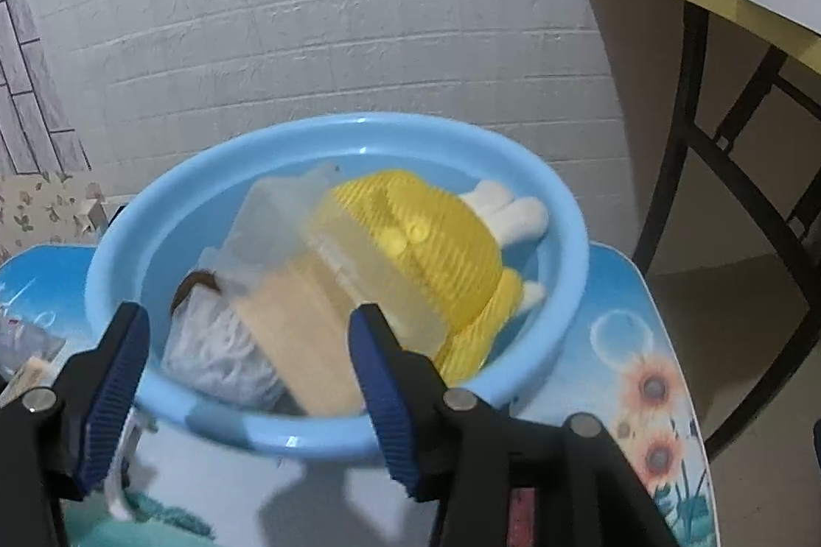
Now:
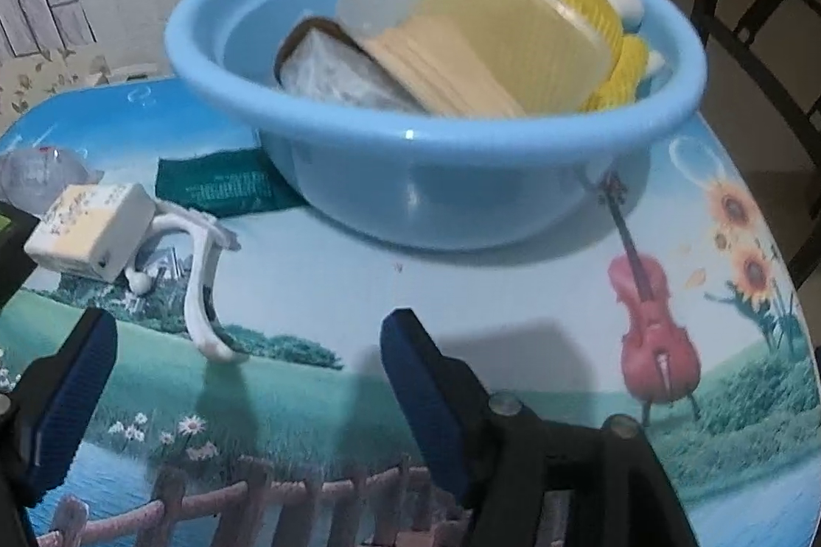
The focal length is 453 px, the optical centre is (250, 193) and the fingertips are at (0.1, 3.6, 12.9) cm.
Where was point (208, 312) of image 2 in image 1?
[124, 479]
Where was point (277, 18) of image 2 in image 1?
[208, 223]
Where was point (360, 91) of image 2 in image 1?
[224, 350]
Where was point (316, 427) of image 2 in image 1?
out of view
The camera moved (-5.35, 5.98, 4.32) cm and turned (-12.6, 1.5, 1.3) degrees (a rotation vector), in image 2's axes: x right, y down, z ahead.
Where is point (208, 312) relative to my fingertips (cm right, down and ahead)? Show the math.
Match in image 1: (124, 479)
Lens distortion: too large to triangulate
Depth ≈ 19.3 cm
Right of the camera = (x − centre x) × depth / focal length = (208 − 250) × 19.3 / 453 = -1.8 cm
Down from the camera = (y − centre y) × depth / focal length = (312 − 193) × 19.3 / 453 = 5.1 cm
From the fingertips = (right, down, depth) − fingertips = (-1.8, 5.1, 19.3) − (0.1, 3.6, 12.9) = (-1.9, 1.5, 6.4) cm
Would the fingertips close on that exact spot? no
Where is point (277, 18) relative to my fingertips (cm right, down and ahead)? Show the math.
Match in image 1: (208, 223)
Lens distortion: too large to triangulate
Depth ≈ 26.1 cm
Right of the camera ≈ 1.6 cm
Down from the camera ≈ -10.7 cm
From the fingertips = (right, down, depth) − fingertips = (1.6, -10.7, 26.1) − (0.1, 3.6, 12.9) = (1.5, -14.3, 13.2) cm
Would the fingertips close on that exact spot? no
